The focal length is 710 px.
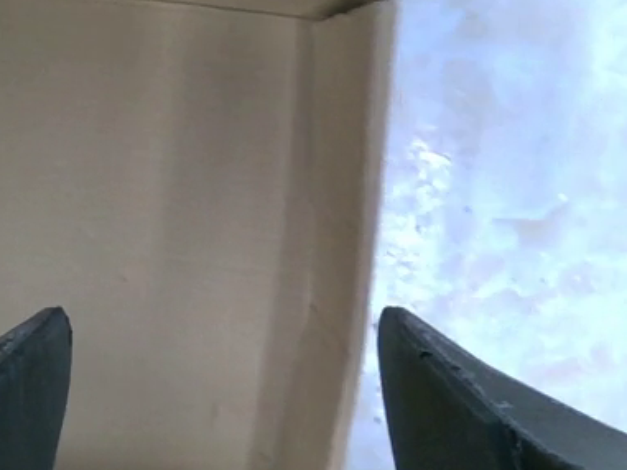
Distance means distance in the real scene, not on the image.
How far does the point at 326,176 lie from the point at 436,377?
0.134m

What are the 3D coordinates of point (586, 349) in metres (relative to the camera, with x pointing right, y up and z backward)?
(0.099, -0.042, -0.272)

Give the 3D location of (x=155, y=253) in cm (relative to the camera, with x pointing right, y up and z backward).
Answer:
(-5.7, -0.7, -25.1)

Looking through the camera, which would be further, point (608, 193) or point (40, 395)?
point (608, 193)

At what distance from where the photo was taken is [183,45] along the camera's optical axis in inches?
9.29

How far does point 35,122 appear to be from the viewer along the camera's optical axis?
23.7 cm

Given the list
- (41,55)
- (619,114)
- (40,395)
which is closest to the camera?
(40,395)

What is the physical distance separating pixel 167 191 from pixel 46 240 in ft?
0.154

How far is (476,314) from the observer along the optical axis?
0.872 ft

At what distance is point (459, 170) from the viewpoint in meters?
0.253

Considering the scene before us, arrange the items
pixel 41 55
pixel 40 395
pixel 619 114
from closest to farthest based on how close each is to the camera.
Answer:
pixel 40 395, pixel 41 55, pixel 619 114

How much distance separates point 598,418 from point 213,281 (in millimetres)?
153

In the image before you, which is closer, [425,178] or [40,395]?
[40,395]

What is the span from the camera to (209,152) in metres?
0.244

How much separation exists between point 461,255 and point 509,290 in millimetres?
22

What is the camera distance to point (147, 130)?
241 mm

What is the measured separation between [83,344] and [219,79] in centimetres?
10.8

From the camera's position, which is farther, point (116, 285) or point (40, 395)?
point (116, 285)

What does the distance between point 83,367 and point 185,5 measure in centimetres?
13.5

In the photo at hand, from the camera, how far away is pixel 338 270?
22.3cm

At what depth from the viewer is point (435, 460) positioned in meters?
0.110

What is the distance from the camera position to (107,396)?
10.28 inches

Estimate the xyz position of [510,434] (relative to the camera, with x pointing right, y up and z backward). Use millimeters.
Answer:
(23, -23, -85)
